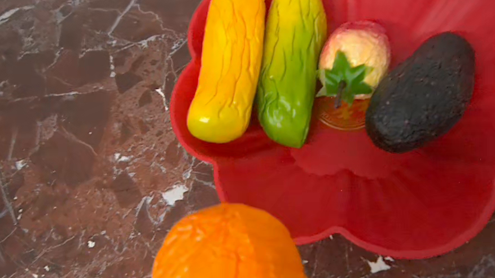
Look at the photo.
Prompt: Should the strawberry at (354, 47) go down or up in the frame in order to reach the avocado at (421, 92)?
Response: down

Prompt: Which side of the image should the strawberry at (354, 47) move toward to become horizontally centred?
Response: left

